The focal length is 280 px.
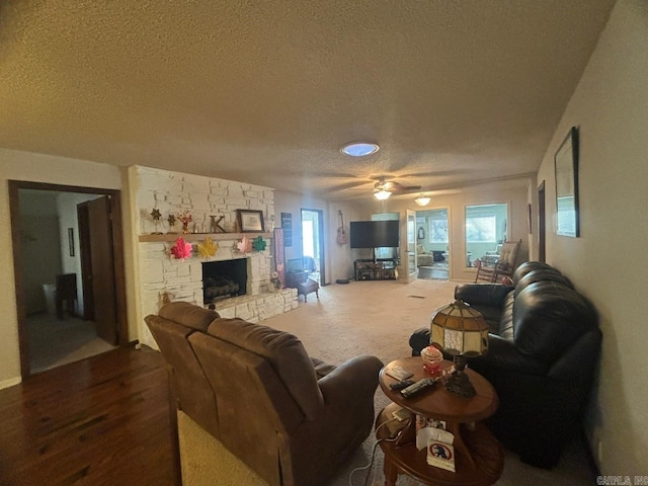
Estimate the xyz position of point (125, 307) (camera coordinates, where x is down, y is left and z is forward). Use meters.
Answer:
(0.84, 2.59, 3.63)

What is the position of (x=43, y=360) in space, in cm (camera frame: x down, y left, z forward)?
(136, 324, 322)

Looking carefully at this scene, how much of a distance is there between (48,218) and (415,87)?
6.79m

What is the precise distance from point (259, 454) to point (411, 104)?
2386mm

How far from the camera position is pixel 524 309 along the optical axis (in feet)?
5.75

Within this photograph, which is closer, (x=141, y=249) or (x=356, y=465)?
(x=356, y=465)

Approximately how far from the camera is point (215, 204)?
4.32m

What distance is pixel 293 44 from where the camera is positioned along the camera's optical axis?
1356 mm

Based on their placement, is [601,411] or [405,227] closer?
[601,411]

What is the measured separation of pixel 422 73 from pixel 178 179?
135 inches

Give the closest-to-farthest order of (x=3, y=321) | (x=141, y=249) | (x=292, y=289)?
(x=3, y=321) → (x=141, y=249) → (x=292, y=289)

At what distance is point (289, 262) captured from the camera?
5.98 m

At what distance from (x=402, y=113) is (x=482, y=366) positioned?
1.86 metres

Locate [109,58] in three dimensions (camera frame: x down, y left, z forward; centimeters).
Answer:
(-93, 108, 141)

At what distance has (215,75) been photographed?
1.58 meters

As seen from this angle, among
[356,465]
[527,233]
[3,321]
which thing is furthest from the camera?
[527,233]

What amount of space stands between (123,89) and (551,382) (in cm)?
299

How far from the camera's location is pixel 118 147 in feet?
9.14

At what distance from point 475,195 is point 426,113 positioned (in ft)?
18.8

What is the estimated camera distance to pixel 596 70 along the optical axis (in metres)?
1.47

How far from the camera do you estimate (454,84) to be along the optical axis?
1.78 m

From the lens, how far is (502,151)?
331 cm

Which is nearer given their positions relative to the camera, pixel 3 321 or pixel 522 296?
pixel 522 296
